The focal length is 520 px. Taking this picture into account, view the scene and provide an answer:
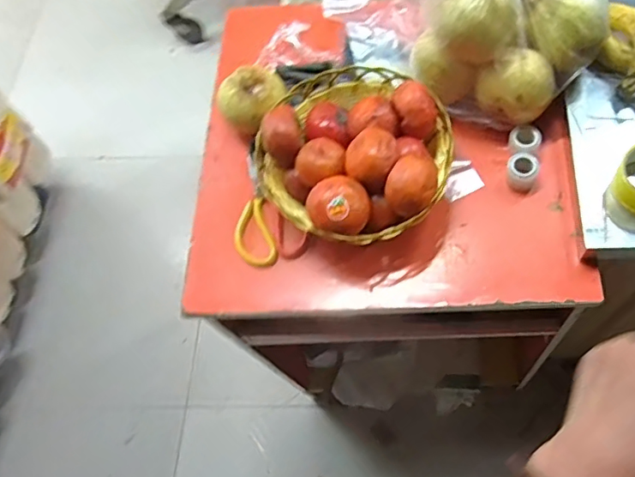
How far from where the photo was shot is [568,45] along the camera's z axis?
26.02 inches

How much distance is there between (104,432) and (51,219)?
0.736 m

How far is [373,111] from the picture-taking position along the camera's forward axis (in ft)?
2.224

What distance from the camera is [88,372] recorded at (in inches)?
63.77

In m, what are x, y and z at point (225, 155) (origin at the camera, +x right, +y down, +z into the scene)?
(-0.129, -0.121, 0.838)

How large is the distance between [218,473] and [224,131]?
95.5 centimetres

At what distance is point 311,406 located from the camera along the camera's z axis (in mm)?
1439

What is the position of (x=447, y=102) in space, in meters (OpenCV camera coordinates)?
(0.192, -0.196, 0.751)

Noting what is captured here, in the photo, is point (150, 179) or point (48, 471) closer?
point (48, 471)

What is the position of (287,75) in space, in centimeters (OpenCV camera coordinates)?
(-3.8, -25.2, 86.2)

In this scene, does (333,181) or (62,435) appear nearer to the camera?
(333,181)

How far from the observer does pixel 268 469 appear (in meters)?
1.391

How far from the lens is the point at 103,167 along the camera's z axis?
75.34 inches

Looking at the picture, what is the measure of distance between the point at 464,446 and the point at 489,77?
1.007 m

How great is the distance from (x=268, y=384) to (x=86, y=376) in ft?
1.721

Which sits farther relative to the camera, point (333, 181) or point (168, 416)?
point (168, 416)

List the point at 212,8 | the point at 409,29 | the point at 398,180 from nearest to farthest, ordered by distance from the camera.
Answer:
the point at 398,180 < the point at 409,29 < the point at 212,8

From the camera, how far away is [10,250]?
5.550 feet

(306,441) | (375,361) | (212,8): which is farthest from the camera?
(212,8)

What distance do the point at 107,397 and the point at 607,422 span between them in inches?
61.73

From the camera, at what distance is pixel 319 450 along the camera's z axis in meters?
1.394

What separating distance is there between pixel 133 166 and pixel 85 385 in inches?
28.48

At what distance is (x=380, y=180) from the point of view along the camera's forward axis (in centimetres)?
63.6
